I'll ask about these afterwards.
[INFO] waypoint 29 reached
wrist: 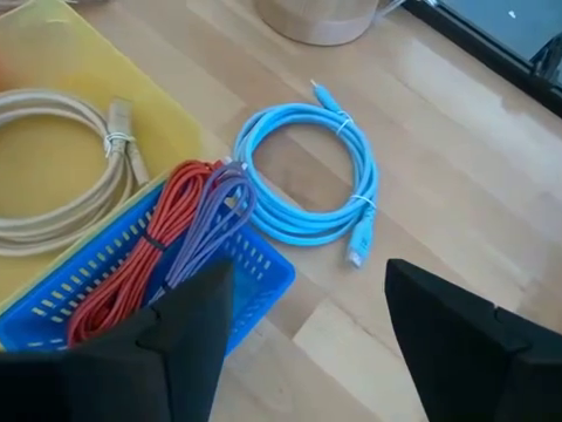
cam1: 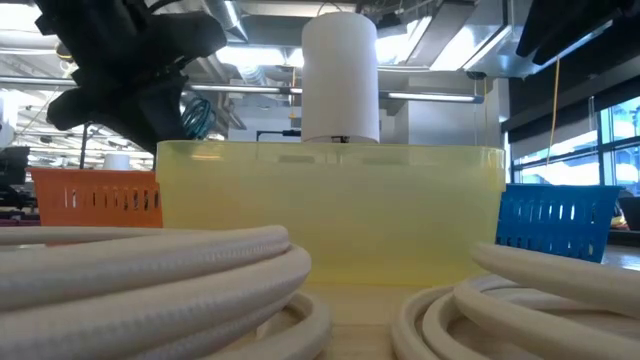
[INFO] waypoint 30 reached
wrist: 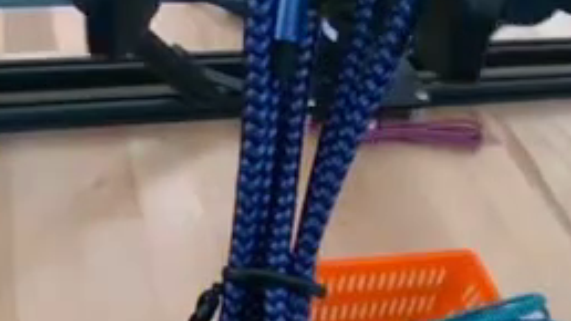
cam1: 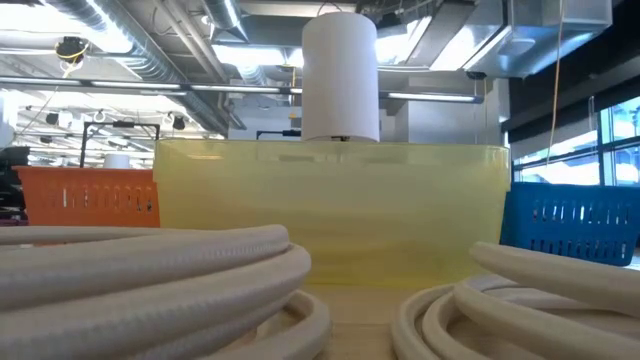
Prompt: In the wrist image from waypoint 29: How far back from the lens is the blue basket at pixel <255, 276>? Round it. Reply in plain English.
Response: It's 30 cm away.

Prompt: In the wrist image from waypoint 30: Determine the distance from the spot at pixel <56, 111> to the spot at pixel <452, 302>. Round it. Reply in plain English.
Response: Best guess: 34 cm.

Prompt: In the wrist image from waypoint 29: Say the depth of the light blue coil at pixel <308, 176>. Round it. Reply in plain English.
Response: I'd estimate 35 cm.

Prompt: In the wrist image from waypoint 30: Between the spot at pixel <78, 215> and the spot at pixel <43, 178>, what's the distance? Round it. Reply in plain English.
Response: My estimate is 5 cm.

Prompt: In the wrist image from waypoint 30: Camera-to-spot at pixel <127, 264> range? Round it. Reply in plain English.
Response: Maybe 49 cm.

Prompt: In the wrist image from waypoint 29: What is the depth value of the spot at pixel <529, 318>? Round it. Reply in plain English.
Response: Its depth is about 34 cm.

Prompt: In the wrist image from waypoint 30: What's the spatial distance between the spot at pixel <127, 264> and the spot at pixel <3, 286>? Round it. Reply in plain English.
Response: Straight line: 9 cm.

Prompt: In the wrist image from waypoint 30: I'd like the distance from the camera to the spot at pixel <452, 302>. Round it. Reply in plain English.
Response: That's 48 cm.

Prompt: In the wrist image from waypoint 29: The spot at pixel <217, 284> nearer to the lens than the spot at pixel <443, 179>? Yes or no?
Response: Yes

